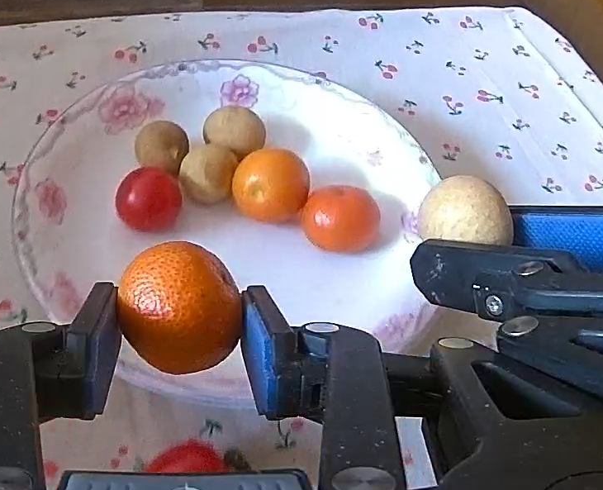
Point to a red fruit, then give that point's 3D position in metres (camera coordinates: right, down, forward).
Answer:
(184, 458), at (-0.035, 0.070, 0.190)

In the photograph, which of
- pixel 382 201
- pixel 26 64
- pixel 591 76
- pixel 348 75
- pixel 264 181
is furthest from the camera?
pixel 591 76

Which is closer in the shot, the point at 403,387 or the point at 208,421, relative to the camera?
the point at 403,387

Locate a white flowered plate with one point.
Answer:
[353, 110]

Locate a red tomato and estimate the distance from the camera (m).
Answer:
[149, 200], 0.253 m

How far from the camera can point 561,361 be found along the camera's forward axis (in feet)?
0.319

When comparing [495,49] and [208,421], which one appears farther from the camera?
[495,49]

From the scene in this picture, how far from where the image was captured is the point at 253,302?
138mm

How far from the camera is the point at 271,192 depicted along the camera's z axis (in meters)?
0.261

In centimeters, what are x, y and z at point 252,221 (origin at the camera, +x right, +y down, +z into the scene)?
(-2.2, -1.1, 27.9)

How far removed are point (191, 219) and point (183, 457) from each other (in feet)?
0.382

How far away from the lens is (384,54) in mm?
384

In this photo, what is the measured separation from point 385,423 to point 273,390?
0.107ft

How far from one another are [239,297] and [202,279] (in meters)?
0.011

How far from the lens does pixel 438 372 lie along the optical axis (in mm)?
100

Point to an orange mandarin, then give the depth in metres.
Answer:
(181,308), 0.137 metres

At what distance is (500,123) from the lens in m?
0.360

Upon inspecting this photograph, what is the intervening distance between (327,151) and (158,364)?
7.41 inches

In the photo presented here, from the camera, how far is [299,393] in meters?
0.108

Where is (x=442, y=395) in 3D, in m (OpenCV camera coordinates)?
(0.023, 0.024, 0.097)

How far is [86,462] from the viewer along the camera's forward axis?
0.205 m
